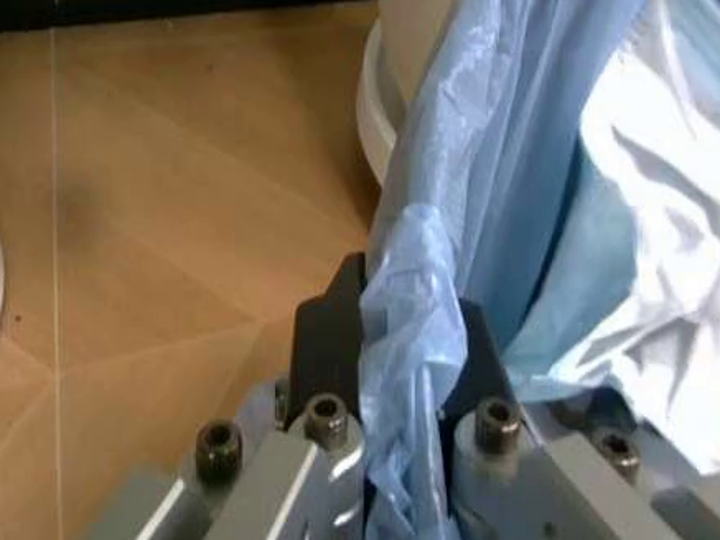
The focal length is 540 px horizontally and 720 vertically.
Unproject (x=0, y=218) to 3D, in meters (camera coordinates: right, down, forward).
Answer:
(-0.385, -0.042, 0.554)

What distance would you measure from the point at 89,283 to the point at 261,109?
0.290 metres

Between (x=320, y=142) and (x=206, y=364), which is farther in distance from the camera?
(x=320, y=142)

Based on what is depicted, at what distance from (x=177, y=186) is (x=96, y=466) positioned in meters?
0.268

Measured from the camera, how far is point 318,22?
84.2 centimetres

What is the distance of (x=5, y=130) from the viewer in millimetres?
619

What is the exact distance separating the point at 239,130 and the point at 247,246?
15.2 cm

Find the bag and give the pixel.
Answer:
[472, 186]

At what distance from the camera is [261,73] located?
75.4cm

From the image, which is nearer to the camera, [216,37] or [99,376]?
[99,376]

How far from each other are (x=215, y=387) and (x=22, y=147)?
340mm

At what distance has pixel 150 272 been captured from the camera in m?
0.553

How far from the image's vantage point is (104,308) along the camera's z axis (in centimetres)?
52.2

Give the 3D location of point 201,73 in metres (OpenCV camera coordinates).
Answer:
(-0.218, -0.203, 0.732)

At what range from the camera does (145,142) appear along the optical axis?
64.8cm

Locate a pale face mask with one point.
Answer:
(704, 269)

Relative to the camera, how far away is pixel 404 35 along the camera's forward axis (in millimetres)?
504

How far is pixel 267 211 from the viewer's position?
0.626m

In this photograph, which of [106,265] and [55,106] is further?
[55,106]
